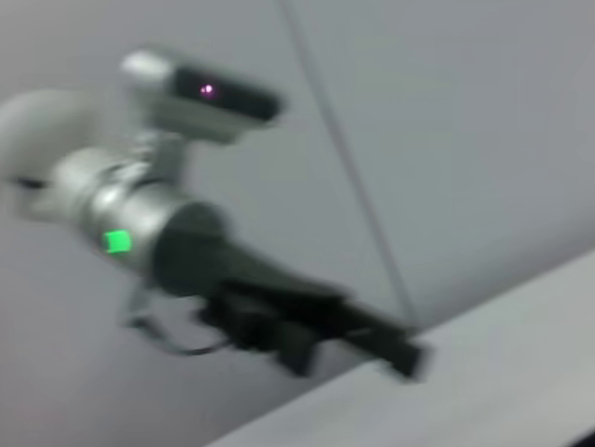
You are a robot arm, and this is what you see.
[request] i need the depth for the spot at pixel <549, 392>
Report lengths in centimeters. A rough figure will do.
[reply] 65 centimeters
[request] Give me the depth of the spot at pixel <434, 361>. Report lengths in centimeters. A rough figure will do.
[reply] 77 centimeters
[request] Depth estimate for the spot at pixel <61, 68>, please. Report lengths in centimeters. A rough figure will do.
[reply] 78 centimeters
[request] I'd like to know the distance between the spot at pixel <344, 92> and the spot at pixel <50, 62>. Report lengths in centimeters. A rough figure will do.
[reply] 26 centimeters
